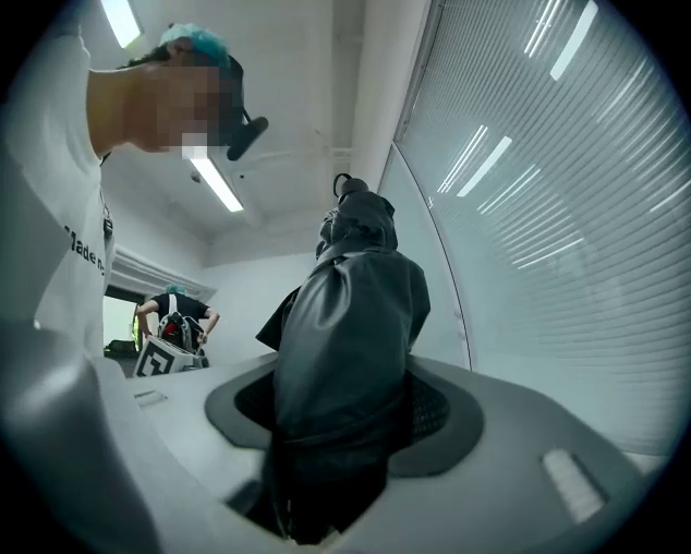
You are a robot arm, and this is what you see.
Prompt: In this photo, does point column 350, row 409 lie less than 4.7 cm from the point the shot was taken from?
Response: no

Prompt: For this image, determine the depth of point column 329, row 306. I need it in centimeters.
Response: About 8.7 cm from the camera.

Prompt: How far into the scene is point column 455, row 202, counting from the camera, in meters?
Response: Close to 0.592 m.

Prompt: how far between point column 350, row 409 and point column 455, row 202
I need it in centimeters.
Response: Roughly 80.1 cm in a straight line.

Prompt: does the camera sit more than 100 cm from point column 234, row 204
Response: yes

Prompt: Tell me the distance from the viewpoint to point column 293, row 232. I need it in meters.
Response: Its depth is about 3.403 m.

